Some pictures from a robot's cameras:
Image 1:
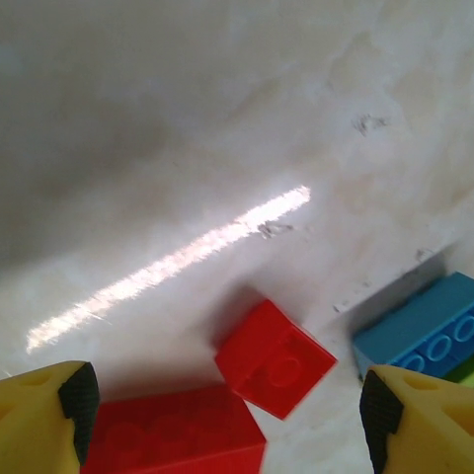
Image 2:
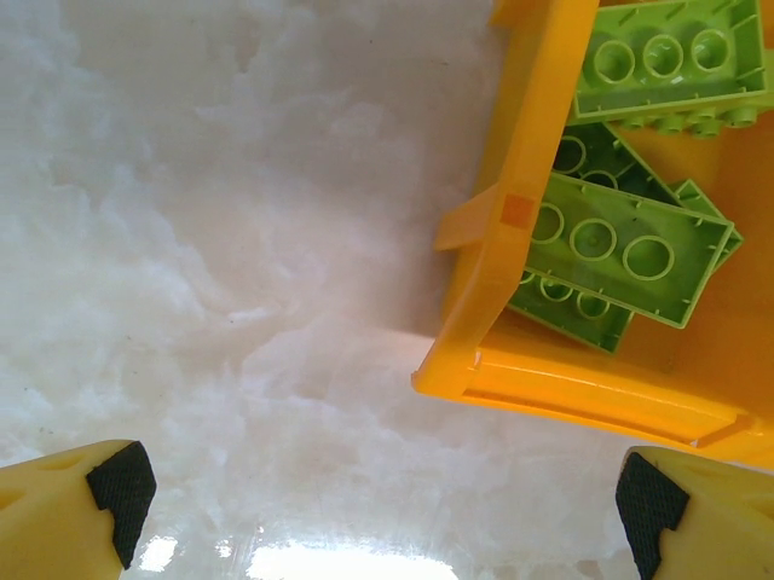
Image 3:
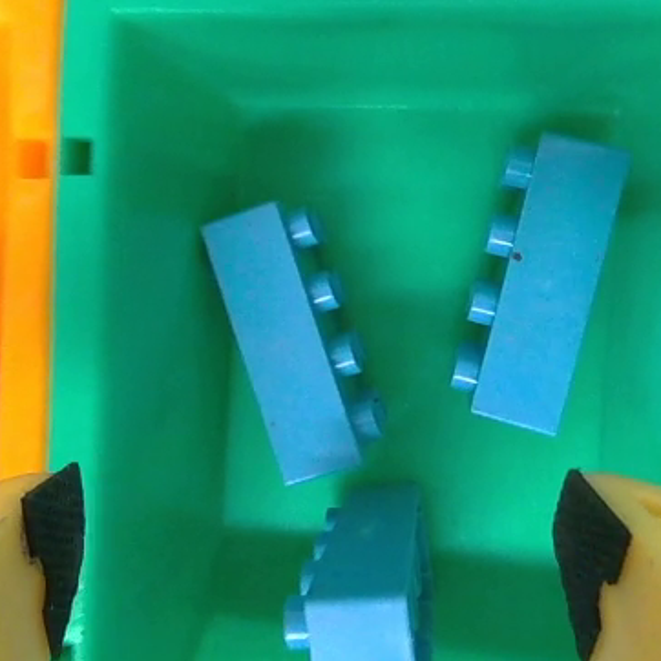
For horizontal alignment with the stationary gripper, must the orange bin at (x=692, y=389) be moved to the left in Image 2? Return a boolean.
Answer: True
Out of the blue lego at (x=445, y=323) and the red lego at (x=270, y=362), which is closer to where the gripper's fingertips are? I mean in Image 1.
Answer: The red lego
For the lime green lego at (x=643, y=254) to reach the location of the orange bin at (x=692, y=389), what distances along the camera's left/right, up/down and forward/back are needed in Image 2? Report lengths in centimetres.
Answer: Right 2.6 centimeters; down 4.5 centimeters; forward 1.7 centimeters
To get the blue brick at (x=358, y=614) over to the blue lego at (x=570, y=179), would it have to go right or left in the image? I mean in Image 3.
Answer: Right
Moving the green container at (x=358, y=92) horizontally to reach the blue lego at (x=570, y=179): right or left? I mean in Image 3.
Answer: Right
